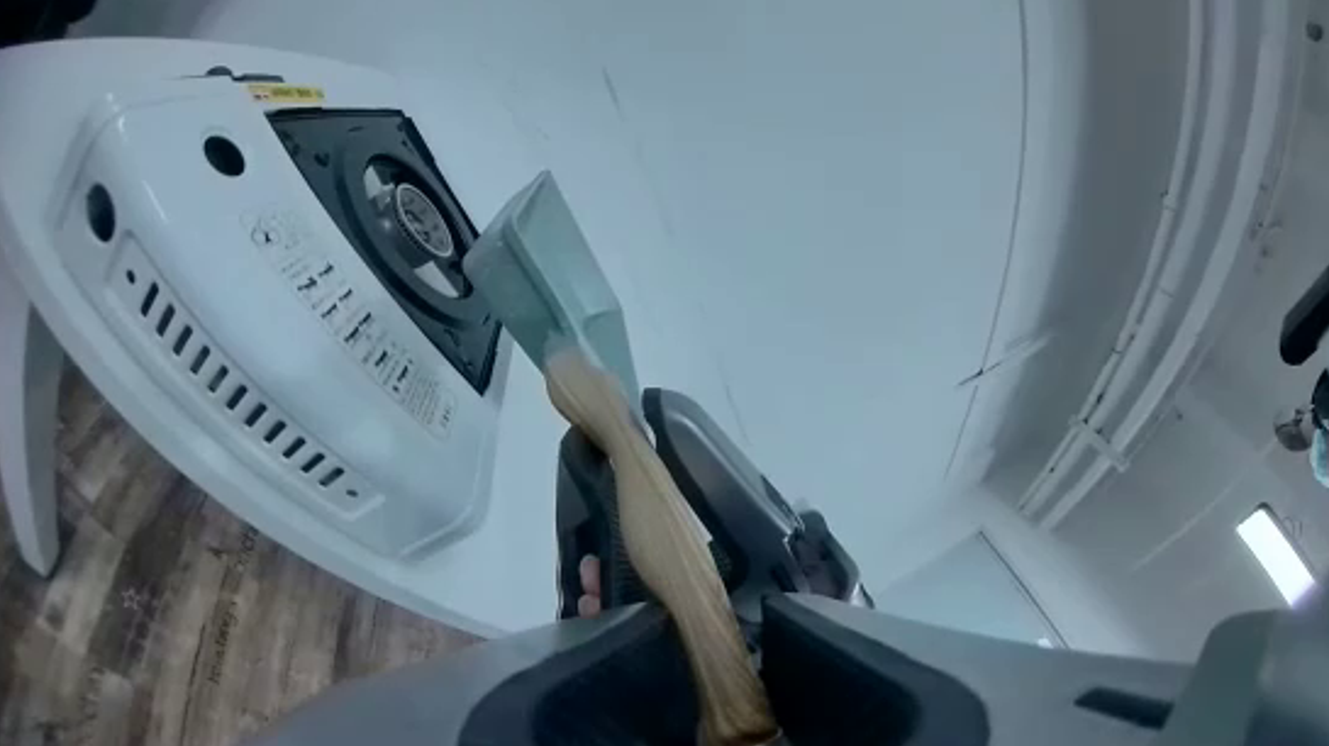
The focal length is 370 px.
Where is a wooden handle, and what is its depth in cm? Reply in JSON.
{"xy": [666, 547], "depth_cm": 10.3}
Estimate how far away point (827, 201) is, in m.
0.722
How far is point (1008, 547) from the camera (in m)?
2.038
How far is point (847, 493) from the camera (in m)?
1.620
